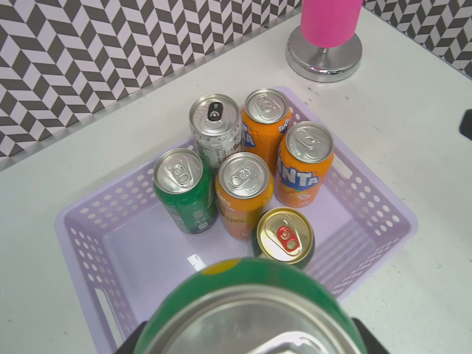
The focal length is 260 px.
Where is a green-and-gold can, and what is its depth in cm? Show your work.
Position in the image: (283, 243)
Opposite edges: (255, 227), (314, 243)
Size in the image = √((314 − 255)² + (243 − 227)²) = 61 px
Real size ≈ 5.8 cm
Distance from the camera = focal length × real size ÷ size in the image = 260 × 5.8 ÷ 61 = 24.7 cm
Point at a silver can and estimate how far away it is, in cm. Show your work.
Position in the image: (214, 111)
Opposite edges: (195, 142), (240, 126)
Size in the image = √((240 − 195)² + (142 − 126)²) = 48 px
Real size ≈ 5.2 cm
Distance from the camera = focal length × real size ÷ size in the image = 260 × 5.2 ÷ 48 = 28.2 cm
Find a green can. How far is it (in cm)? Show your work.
Position in the image: (183, 184)
Opposite edges: (157, 196), (211, 185)
Size in the image = √((211 − 157)² + (196 − 185)²) = 55 px
Real size ≈ 6.1 cm
Distance from the camera = focal length × real size ÷ size in the image = 260 × 6.1 ÷ 55 = 28.8 cm
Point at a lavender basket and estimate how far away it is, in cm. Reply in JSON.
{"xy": [128, 254], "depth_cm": 36.4}
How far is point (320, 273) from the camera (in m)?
0.352
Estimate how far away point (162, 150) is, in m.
0.442
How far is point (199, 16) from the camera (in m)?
0.495
